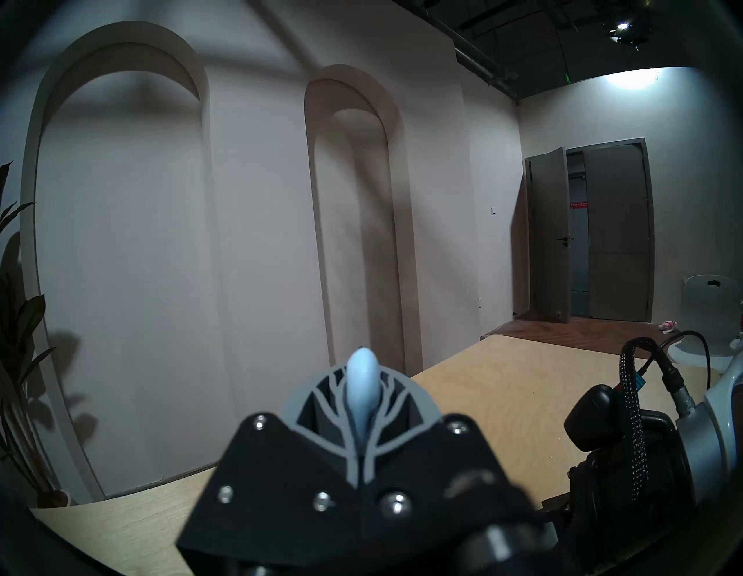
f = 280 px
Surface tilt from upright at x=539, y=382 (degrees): 90 deg
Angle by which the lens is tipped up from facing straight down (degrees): 83 deg
